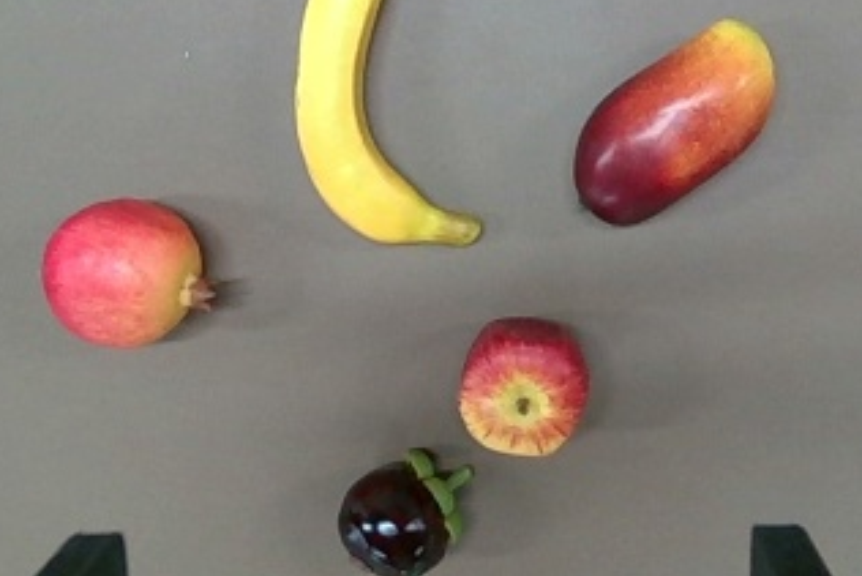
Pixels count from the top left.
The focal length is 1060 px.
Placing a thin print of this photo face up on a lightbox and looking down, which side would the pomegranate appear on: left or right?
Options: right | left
left
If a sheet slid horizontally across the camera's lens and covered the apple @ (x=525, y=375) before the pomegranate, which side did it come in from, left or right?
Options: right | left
right
